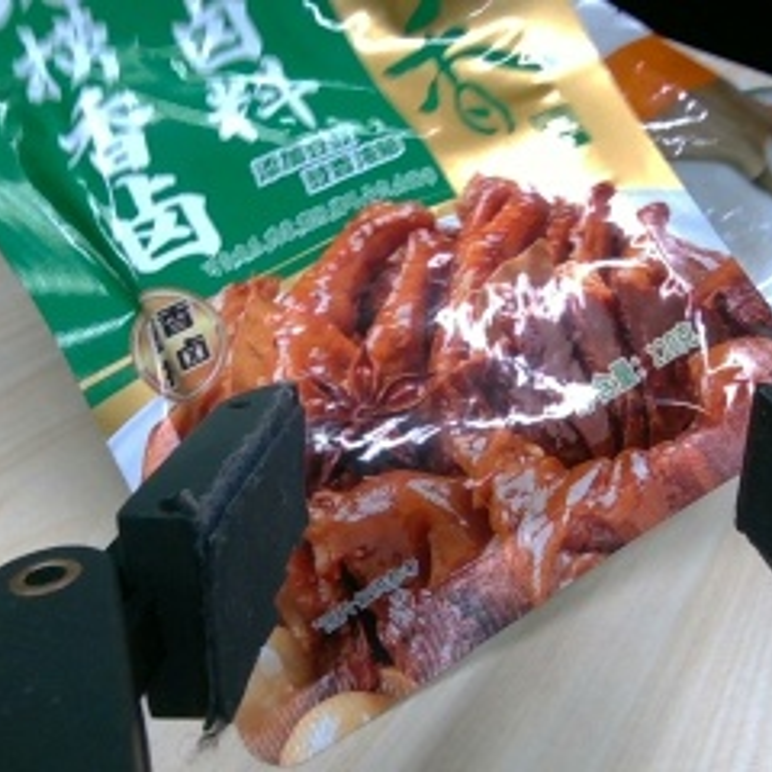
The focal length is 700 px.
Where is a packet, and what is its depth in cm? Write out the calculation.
Pixel: (342, 197)
Opposite edges: (77, 379), (617, 94)
Apparent size = sqrt((617 - 77)^2 + (379 - 94)^2) = 611 px
True size: about 15.3 cm
Distance from the camera = focal length * true size / apparent size = 700 * 15.3 / 611 = 17.5 cm
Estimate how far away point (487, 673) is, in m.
0.159
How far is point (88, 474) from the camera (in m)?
0.183
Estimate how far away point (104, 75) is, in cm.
16.5
